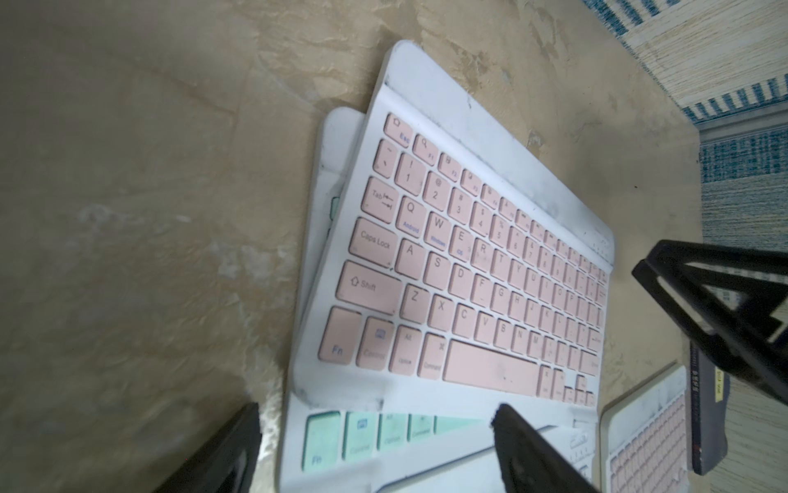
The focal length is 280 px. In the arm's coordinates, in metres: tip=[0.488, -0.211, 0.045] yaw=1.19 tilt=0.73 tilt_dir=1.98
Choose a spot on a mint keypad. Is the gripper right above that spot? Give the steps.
Mint keypad: pixel (363, 434)
Where the gripper would land: (365, 380)
Gap right in the picture ≈ 0.003 m
Gap up in the picture ≈ -0.023 m
Picture right, in the arm's axes = (cos(yaw), sin(yaw)) = (cos(1.19), sin(1.19)) = (0.372, 0.928)
Picture up, in the arm's axes = (-sin(yaw), cos(yaw)) = (-0.928, 0.372)
Move = gap right · picture right + gap up · picture up = 0.003 · (0.372, 0.928) + (-0.023) · (-0.928, 0.372) = (0.022, -0.006) m
New position = tip + move = (0.488, -0.211) + (0.022, -0.006) = (0.510, -0.217) m
Distance to move = √(0.022² + (-0.006)²) = 0.023 m
Lined up (within 0.02 m)? 0.023 ≥ 0.02, so no
